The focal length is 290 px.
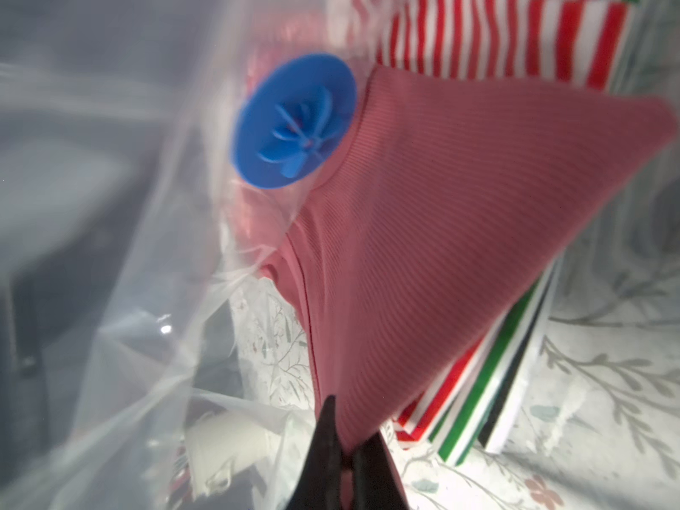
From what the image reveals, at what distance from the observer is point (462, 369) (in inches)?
4.98

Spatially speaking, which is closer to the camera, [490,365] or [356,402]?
[356,402]

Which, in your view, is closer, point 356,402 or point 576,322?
point 356,402

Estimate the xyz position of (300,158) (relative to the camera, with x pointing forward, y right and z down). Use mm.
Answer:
(115, -16, -36)

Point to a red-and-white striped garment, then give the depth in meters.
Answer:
(484, 39), 0.102 meters

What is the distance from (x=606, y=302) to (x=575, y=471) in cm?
7.0

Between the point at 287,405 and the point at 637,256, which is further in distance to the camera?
the point at 287,405

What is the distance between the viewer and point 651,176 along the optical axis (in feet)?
0.291

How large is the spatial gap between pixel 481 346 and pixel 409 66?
0.391 feet

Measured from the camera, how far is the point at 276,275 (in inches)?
10.32

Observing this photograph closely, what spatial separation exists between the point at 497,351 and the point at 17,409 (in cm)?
72.5

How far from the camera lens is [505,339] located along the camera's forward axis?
4.51 inches

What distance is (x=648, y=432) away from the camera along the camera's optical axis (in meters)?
0.098

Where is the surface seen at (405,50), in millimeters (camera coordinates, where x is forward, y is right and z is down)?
(127, 30, -86)

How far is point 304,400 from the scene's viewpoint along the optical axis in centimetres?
34.9

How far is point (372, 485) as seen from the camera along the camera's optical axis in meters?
0.062

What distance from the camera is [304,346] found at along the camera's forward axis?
0.324 m

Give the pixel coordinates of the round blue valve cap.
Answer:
(295, 122)
